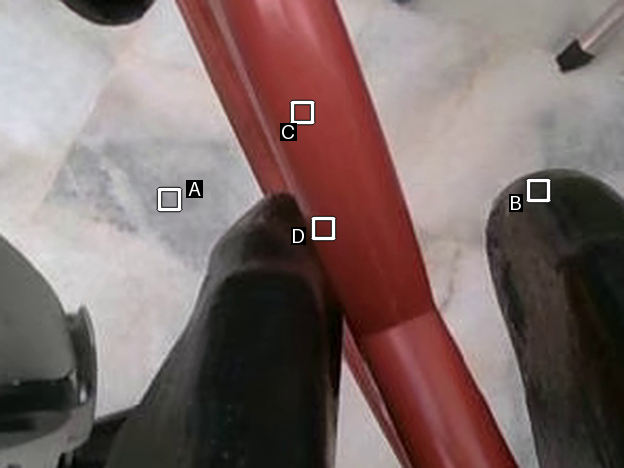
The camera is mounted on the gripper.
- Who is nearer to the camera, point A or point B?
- Point B.
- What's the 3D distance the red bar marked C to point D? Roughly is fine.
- 0.01m.
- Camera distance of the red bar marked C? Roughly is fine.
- 0.08m.
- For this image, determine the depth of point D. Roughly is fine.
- 0.08m.
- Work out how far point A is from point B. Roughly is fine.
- 0.85m.
